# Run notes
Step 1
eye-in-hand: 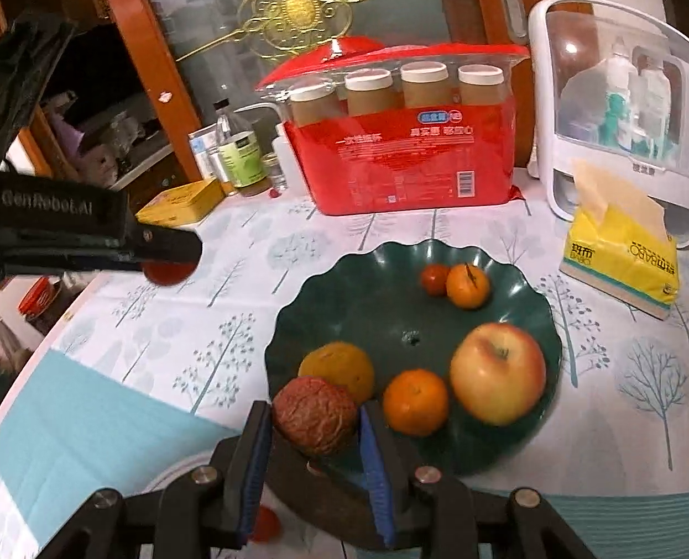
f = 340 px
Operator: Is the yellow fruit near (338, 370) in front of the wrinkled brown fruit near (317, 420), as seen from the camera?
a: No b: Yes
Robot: a
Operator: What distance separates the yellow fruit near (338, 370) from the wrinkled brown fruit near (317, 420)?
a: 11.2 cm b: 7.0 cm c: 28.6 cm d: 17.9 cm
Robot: a
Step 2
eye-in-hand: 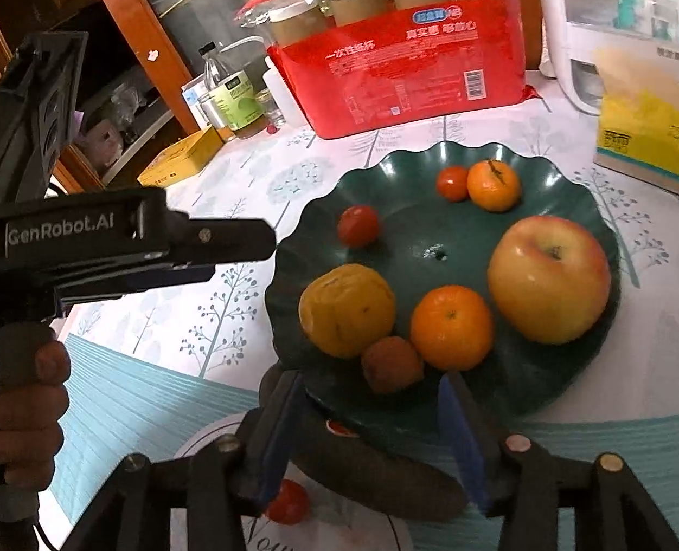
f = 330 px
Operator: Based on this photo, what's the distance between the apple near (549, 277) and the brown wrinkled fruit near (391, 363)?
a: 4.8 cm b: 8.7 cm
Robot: b
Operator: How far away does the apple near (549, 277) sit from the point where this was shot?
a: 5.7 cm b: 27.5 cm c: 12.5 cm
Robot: c
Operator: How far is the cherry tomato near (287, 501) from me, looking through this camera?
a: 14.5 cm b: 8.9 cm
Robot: a
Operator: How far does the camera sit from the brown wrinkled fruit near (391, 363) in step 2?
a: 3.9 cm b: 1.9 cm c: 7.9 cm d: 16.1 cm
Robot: d
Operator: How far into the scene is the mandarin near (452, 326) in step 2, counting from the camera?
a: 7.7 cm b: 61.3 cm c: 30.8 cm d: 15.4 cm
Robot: d
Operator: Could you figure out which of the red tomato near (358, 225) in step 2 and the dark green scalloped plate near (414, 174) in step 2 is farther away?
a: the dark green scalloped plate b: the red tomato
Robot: a
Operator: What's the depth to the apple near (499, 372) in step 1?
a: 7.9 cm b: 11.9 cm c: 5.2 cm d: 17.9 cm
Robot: d
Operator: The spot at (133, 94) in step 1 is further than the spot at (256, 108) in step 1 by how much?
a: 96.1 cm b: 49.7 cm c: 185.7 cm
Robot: a
